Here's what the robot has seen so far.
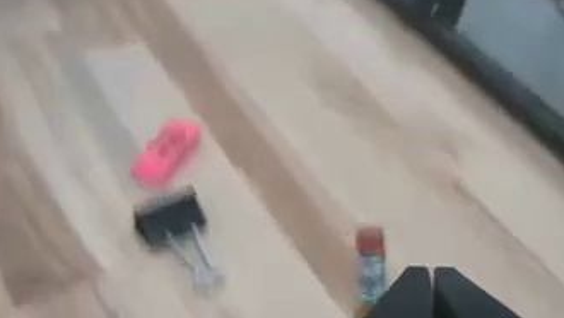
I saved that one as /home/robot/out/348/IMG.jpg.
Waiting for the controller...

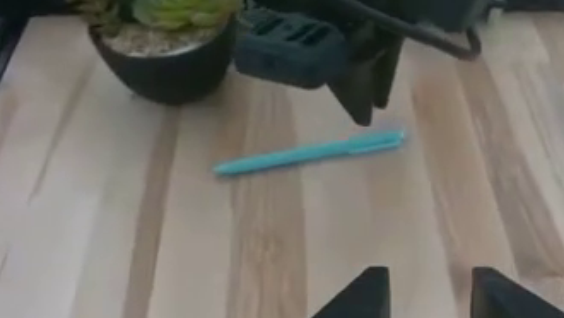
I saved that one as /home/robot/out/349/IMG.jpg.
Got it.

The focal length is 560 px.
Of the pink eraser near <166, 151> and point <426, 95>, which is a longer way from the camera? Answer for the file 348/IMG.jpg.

point <426, 95>

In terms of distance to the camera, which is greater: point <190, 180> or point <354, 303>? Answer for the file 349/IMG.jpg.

point <190, 180>

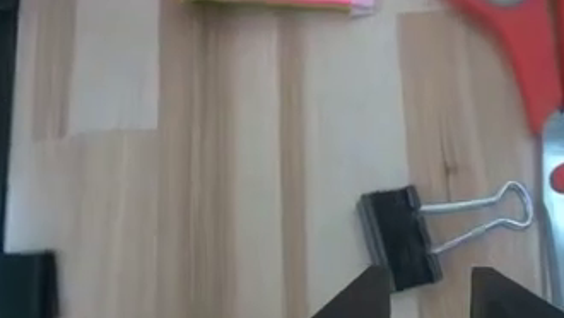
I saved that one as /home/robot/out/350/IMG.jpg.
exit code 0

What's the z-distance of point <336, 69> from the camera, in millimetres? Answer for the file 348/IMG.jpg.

446

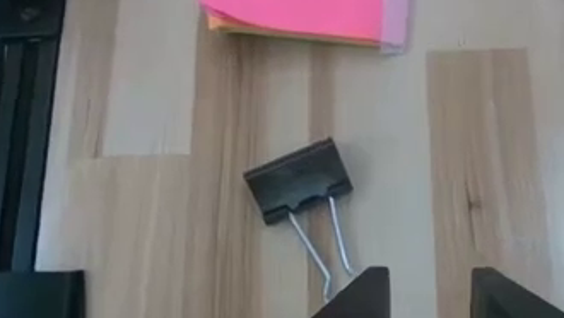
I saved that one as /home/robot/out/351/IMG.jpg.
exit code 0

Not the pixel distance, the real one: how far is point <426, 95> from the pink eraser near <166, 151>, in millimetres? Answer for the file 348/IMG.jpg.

211

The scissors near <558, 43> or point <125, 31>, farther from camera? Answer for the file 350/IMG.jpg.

point <125, 31>

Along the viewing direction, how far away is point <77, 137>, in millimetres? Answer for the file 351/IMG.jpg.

223

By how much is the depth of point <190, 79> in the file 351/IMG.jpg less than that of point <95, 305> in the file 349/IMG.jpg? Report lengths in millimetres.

116

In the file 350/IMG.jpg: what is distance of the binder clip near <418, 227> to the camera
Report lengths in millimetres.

176

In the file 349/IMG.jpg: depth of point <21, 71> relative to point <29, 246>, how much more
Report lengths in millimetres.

118

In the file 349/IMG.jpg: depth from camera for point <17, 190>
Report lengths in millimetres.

401

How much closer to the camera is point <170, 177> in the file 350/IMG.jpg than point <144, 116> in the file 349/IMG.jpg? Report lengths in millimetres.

239

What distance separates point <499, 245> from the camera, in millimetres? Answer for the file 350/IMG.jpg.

173

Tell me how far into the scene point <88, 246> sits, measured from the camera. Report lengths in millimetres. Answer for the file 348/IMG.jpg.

299

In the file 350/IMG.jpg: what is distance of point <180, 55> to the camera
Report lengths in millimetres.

213

